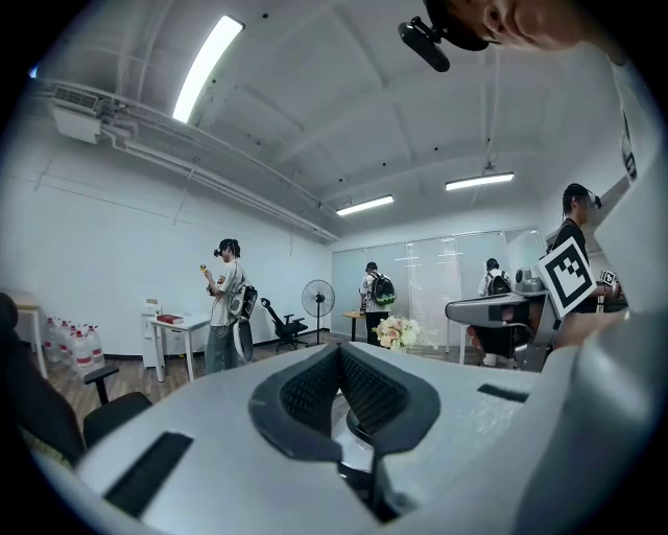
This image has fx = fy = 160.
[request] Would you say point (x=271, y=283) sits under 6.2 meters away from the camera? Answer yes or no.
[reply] yes
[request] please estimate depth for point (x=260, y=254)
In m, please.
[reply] 3.11 meters
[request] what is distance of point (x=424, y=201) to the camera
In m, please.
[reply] 3.56 meters
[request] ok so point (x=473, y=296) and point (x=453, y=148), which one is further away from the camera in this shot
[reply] point (x=473, y=296)
